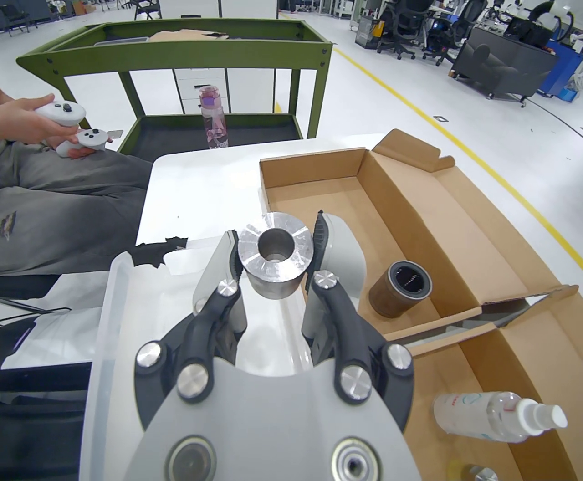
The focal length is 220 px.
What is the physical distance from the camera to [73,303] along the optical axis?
0.87m

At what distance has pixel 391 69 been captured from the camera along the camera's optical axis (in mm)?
2825

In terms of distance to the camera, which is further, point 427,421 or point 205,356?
point 427,421

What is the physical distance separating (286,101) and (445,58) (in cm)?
336.2

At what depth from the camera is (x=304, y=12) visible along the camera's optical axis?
15.352ft

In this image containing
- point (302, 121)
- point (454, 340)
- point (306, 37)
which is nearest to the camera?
point (454, 340)

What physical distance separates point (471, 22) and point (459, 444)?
4661mm

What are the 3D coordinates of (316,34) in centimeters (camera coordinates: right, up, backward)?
(9.4, 54.6, -56.8)

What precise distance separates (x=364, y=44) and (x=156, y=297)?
4758 mm

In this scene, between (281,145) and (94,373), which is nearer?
(94,373)

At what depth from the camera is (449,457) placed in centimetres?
20.4

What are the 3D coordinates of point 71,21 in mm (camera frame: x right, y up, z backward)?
(-4137, 4178, -3697)

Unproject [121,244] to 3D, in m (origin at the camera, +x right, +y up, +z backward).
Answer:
(-0.377, -0.028, -0.503)

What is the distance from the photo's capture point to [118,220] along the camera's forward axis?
0.49 meters

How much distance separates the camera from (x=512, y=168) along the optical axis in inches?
61.72

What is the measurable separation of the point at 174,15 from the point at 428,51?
4143 mm

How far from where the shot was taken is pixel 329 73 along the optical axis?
2.58 meters

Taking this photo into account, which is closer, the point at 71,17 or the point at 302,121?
the point at 302,121

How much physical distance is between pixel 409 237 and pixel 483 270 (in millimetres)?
107

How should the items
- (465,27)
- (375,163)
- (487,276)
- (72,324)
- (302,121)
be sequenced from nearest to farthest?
(487,276), (375,163), (72,324), (302,121), (465,27)

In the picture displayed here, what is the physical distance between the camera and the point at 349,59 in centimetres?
295.9

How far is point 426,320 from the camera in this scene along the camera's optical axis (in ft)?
0.95

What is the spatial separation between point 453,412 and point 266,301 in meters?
0.24
